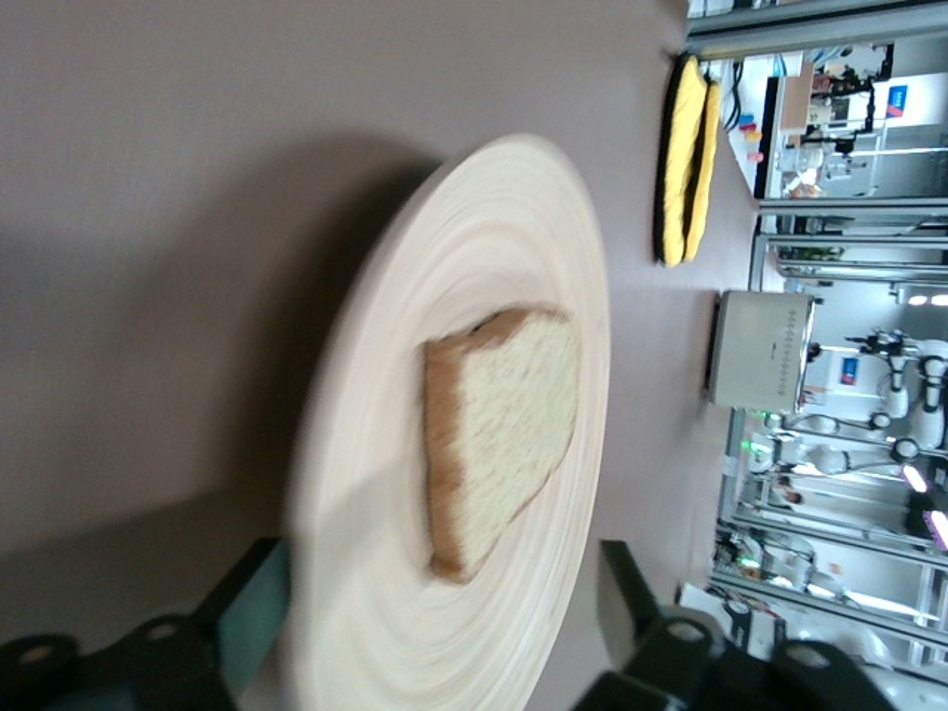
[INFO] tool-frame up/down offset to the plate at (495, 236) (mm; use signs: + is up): +112
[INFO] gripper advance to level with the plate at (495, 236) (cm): 11.6
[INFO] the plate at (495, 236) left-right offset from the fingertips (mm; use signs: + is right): +18
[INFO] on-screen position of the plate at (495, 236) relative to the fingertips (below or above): above
